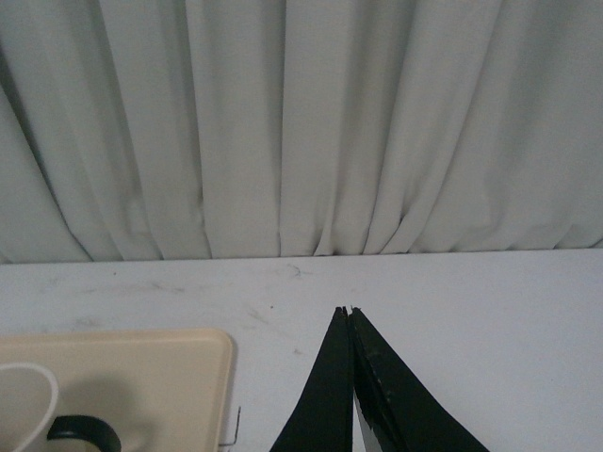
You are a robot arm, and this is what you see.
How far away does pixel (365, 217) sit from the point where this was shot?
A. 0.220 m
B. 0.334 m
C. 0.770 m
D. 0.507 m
D
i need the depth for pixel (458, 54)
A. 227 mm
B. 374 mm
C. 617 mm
B
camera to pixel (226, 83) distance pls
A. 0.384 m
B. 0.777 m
A
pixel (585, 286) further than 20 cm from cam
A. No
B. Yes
B
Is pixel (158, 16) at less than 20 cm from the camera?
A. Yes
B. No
B
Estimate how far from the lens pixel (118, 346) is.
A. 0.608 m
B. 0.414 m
B
